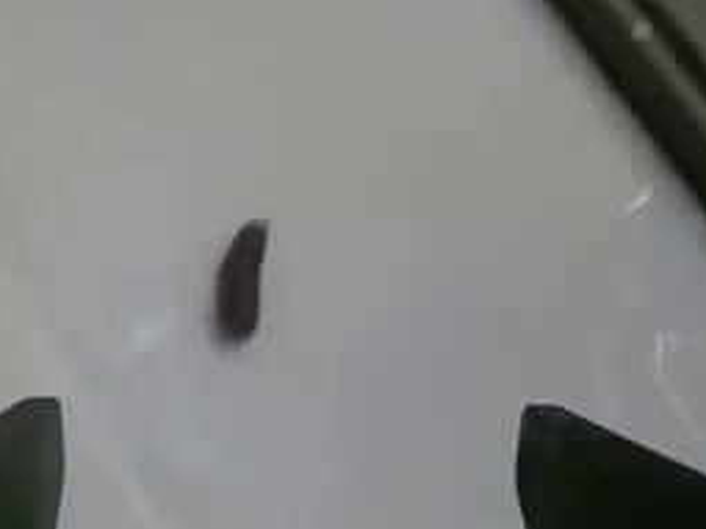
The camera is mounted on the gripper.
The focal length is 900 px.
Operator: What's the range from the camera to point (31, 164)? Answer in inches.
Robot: ~14.6 in.
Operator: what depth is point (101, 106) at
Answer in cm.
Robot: ~39.4 cm.
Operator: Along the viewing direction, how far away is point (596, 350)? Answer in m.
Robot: ~0.468 m.
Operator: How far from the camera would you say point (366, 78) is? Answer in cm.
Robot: ~46.0 cm.
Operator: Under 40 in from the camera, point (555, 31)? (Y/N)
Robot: Y.
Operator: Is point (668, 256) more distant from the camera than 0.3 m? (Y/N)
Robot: Y.
